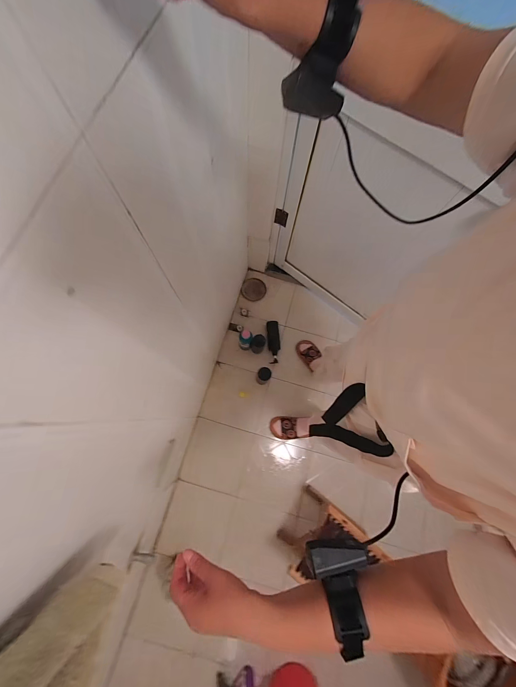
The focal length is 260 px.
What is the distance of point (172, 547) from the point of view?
1.095m

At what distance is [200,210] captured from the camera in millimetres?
1087

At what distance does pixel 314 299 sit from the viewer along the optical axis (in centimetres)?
144.2

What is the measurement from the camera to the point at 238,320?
1.419 metres

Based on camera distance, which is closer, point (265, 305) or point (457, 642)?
point (457, 642)

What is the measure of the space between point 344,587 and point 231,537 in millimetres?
1021

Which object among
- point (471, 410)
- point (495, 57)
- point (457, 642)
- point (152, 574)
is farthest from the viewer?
point (152, 574)

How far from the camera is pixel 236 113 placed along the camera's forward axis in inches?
28.39

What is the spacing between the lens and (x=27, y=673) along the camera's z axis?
30.9 centimetres

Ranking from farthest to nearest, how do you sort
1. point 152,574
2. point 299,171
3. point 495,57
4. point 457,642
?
1. point 152,574
2. point 299,171
3. point 457,642
4. point 495,57

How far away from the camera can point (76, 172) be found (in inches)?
11.06

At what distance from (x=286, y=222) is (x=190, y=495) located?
1.294 metres

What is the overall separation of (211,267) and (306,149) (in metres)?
0.658

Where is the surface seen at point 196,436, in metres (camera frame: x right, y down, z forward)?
(-0.294, 0.447, 1.251)

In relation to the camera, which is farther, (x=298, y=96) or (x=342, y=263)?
(x=342, y=263)

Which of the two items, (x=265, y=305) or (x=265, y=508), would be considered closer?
(x=265, y=508)

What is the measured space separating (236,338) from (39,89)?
3.912ft

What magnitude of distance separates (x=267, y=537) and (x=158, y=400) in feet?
2.500

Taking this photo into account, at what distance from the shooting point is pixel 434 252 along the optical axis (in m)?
1.043

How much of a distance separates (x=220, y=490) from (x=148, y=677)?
25.77 inches

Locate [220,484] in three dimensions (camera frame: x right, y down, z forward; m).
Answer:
(-0.171, 0.651, 1.205)

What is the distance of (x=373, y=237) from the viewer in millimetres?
1108

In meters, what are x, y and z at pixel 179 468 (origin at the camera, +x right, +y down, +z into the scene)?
(-0.360, 0.570, 1.196)
